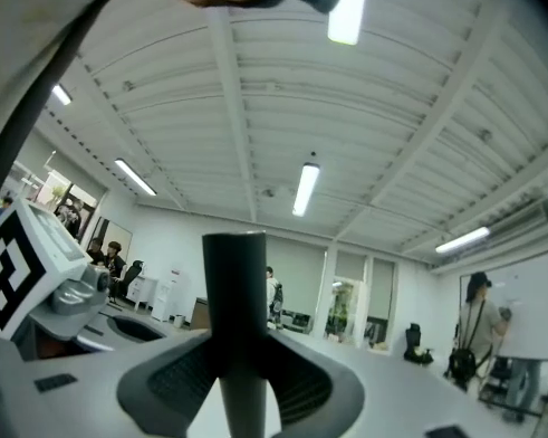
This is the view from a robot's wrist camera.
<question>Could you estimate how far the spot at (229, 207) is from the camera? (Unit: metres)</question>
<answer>3.794 metres</answer>
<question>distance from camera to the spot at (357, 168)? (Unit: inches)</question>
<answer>85.5 inches</answer>
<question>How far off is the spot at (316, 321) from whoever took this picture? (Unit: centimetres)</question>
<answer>310.9 centimetres</answer>
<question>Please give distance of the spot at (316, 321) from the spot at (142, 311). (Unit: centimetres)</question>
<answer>372.3 centimetres</answer>
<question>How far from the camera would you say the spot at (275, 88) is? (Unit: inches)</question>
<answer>57.3 inches</answer>
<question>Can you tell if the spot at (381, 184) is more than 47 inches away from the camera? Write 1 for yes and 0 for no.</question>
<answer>1</answer>
